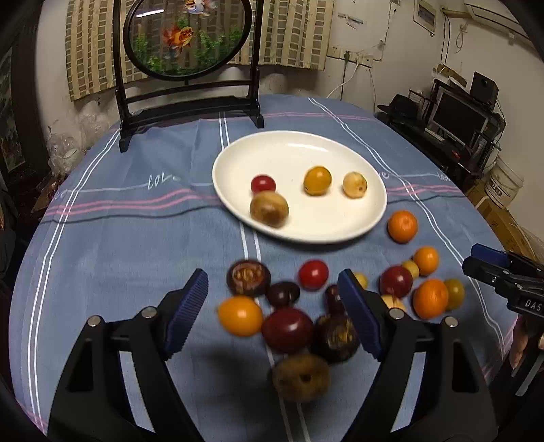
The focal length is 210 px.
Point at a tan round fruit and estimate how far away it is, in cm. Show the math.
Position in the image: (354, 184)
Edge pixels: (354, 171), (354, 198)
Span in the image = 198 - 171 = 27 px
Actual span ≈ 3.9 cm
Depth = focal length × actual span / span in the image = 210 × 3.9 / 27 = 30.3 cm
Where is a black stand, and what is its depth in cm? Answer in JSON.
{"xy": [248, 105], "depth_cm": 48.8}
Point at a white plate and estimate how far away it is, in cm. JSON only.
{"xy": [284, 155], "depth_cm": 35.9}
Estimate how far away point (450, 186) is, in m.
0.365
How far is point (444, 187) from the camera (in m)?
0.351
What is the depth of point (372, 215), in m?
0.250
